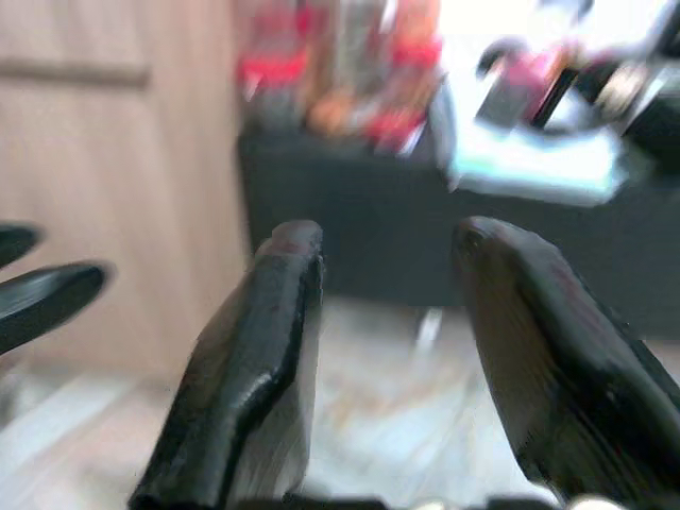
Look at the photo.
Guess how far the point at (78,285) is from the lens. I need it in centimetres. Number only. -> 19.4
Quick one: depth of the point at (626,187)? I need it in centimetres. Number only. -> 61.6
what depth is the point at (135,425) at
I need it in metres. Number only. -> 0.856
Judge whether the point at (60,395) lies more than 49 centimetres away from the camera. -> Yep
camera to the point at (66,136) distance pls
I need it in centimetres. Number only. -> 52.7
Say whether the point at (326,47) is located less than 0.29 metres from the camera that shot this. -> Nope
